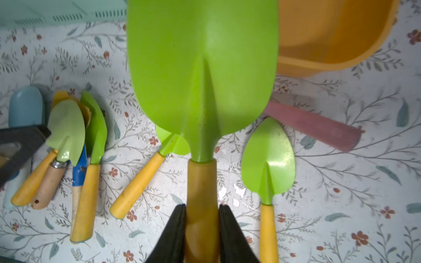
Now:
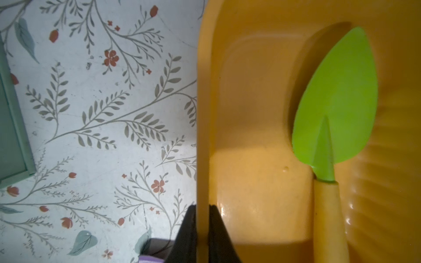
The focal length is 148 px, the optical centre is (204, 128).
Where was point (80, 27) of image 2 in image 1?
out of view
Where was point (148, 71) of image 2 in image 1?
out of view
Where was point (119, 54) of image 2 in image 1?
out of view
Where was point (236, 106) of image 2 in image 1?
out of view
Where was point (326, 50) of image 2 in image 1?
out of view
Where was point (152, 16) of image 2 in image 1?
out of view
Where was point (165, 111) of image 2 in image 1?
out of view
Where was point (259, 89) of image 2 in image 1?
out of view
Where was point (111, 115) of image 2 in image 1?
out of view
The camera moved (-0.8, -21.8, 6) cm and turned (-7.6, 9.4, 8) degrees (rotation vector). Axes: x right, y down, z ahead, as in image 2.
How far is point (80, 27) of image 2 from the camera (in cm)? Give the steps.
In image 1: out of view, so can't triangulate
Depth ≈ 12.2 cm
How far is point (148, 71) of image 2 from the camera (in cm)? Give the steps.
In image 1: out of view, so can't triangulate
Depth ≈ 12.8 cm
